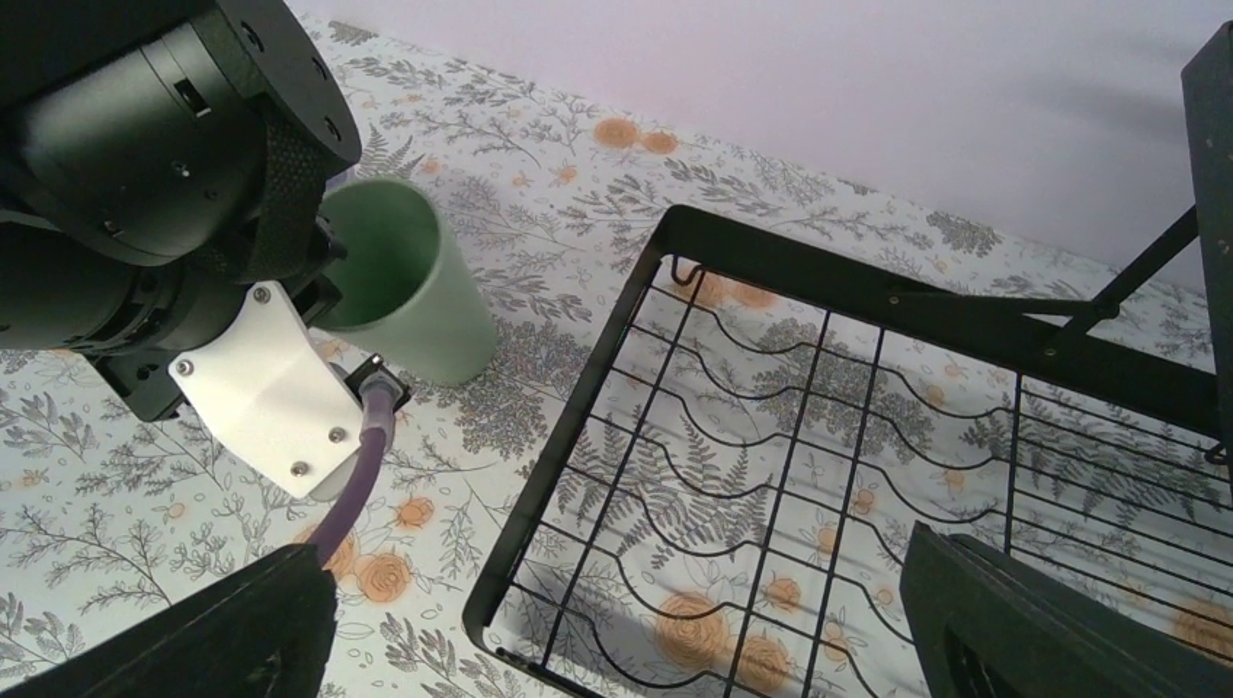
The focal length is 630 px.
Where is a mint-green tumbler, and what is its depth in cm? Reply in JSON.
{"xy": [413, 316], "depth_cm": 31.0}
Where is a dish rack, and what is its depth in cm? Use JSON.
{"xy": [798, 415], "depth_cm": 41.1}
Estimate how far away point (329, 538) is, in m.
0.196
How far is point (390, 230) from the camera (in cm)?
35.3
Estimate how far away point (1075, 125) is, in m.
0.421
